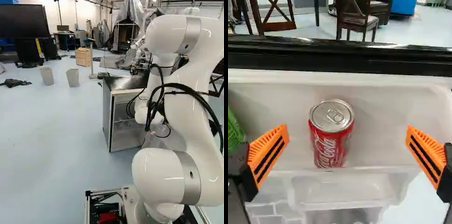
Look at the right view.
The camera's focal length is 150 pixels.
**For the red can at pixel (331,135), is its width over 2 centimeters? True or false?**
true

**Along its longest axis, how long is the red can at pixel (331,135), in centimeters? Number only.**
9.6

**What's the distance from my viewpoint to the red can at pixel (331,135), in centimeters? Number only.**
16.7

